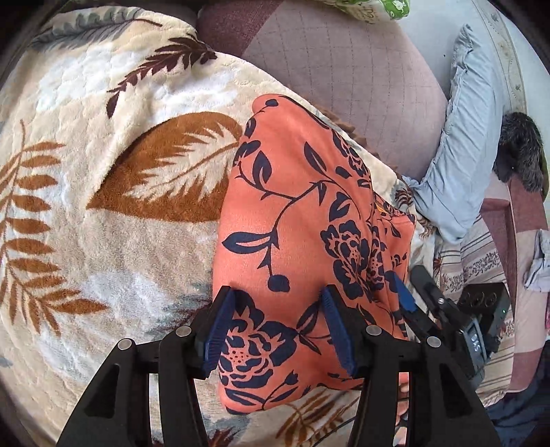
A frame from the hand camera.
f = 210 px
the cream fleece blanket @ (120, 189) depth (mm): 135
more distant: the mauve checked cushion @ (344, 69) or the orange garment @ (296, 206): mauve checked cushion
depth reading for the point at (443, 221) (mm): 378
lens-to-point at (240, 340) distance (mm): 119
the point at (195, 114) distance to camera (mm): 180
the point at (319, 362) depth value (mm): 128
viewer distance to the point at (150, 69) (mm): 138
